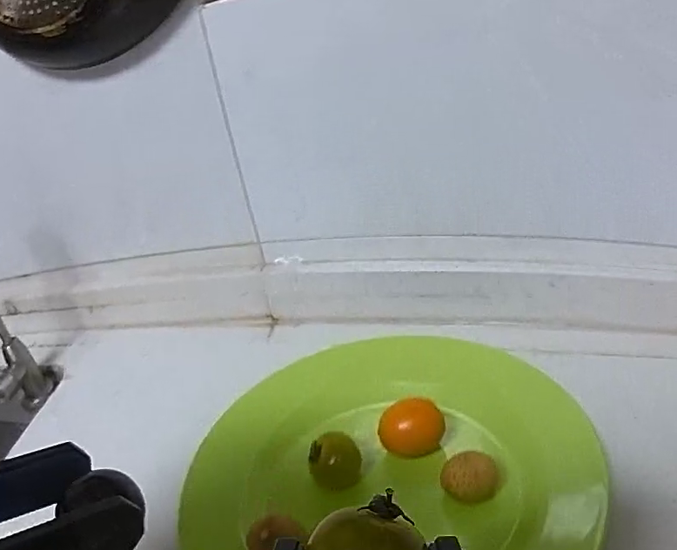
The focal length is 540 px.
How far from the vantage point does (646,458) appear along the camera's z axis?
0.789 ft

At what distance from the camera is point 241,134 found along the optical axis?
1.160 feet

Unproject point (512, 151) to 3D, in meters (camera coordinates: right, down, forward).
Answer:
(0.105, -0.080, 0.315)

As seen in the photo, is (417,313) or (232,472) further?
(417,313)

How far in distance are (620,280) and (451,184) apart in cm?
12.8

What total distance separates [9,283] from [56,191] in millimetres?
143

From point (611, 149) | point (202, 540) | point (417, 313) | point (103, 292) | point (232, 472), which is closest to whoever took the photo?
point (202, 540)

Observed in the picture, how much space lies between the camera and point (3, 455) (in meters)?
0.35

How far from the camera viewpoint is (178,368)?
0.38 meters

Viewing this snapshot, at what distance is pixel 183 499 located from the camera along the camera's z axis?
0.25 meters

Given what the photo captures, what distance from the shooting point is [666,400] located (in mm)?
273

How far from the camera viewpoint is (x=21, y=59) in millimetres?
338

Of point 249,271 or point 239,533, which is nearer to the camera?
point 239,533

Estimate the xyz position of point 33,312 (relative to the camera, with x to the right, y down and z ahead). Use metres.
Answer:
(-0.306, 0.022, 0.478)

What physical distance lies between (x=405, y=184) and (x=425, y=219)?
28 mm

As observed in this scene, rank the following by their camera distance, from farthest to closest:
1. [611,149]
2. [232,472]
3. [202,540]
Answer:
[611,149], [232,472], [202,540]

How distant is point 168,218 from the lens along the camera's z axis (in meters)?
0.40

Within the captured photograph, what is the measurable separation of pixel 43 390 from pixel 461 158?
0.37 metres

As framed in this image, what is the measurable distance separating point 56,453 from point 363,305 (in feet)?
0.88

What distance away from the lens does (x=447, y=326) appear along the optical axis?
371 millimetres

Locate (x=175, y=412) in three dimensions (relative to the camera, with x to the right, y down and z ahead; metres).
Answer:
(-0.111, 0.088, 0.340)

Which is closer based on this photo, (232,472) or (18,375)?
(232,472)

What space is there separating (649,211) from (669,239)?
25 millimetres
